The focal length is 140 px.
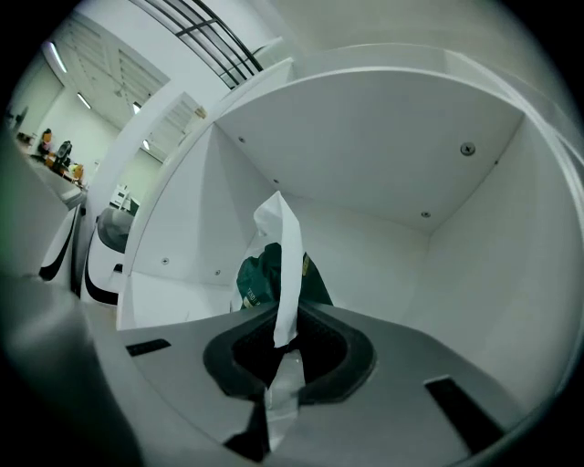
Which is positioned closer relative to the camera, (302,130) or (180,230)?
(302,130)

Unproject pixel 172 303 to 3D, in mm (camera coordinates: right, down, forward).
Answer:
(-264, 154, 222)

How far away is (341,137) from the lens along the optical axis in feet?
0.445

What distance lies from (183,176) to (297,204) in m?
0.253

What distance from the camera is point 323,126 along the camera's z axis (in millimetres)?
132

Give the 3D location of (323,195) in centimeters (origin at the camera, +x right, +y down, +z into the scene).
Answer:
(6.4, -8.0, 28.6)

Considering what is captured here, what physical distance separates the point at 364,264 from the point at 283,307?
197 millimetres

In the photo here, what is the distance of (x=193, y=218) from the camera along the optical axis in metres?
0.231

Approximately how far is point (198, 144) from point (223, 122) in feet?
0.190

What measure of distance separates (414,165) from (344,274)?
204mm

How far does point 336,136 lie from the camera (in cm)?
13.8

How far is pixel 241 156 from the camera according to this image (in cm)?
26.4

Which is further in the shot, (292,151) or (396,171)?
(292,151)

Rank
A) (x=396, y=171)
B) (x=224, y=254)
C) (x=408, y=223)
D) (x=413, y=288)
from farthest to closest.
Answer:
(x=224, y=254) → (x=408, y=223) → (x=413, y=288) → (x=396, y=171)

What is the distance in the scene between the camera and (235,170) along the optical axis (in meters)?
0.267

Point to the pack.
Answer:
[258,278]

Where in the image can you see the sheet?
(284,256)

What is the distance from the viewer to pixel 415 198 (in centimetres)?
15.2

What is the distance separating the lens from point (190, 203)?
8.53 inches
